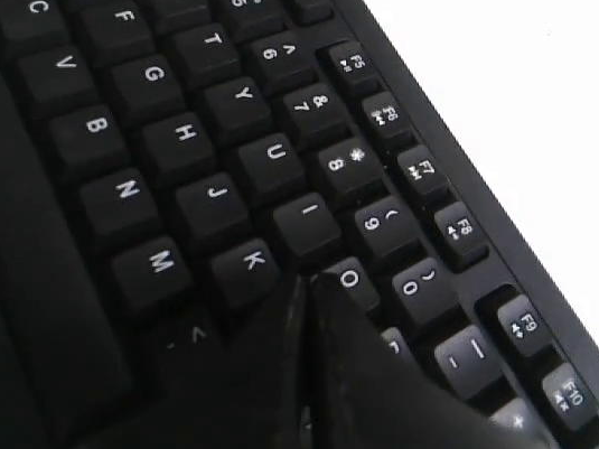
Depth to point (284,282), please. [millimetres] roughly 111 millimetres
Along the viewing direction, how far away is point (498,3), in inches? roughly 8.7 inches
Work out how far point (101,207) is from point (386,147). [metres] roughly 0.077 metres
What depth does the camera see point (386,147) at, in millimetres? roughly 153 millimetres
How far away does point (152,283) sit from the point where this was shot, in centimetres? roughly 12.4 centimetres
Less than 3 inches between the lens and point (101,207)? no
